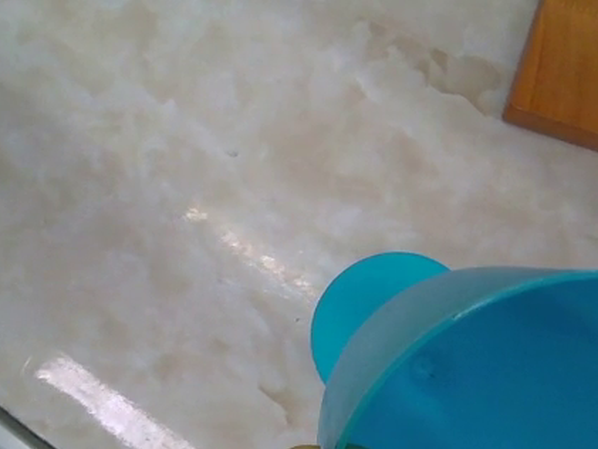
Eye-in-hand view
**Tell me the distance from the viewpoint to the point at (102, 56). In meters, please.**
about 0.32 meters

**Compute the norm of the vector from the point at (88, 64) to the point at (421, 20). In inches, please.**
about 7 inches

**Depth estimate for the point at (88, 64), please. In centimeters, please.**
about 32 centimeters

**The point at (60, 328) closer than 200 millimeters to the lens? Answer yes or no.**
no

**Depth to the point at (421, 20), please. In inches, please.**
about 12 inches

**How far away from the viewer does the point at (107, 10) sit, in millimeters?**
about 321 millimeters

